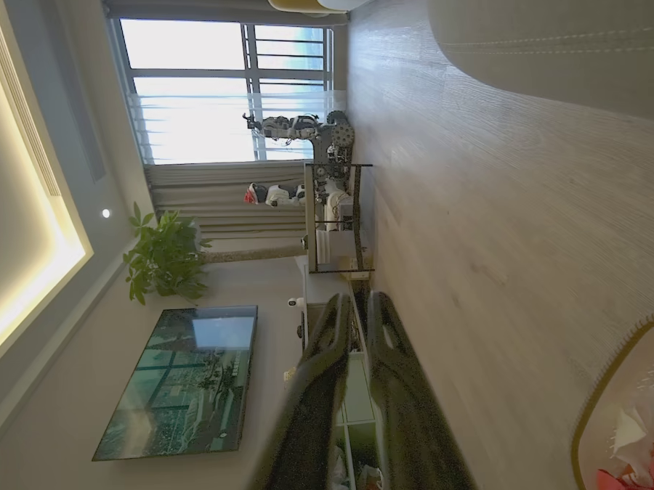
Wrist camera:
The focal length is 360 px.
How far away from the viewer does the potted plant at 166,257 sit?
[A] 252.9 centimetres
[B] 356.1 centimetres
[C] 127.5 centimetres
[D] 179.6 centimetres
[B]

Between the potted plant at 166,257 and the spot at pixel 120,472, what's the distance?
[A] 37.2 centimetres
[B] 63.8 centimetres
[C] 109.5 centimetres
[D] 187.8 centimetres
[D]

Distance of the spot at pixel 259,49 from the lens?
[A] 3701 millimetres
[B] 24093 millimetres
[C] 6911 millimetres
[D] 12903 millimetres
[A]

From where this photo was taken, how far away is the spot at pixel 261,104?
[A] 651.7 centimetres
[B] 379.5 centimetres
[B]

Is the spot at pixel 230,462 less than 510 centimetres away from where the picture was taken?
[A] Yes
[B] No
[A]

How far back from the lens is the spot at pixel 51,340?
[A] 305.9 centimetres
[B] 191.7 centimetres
[A]

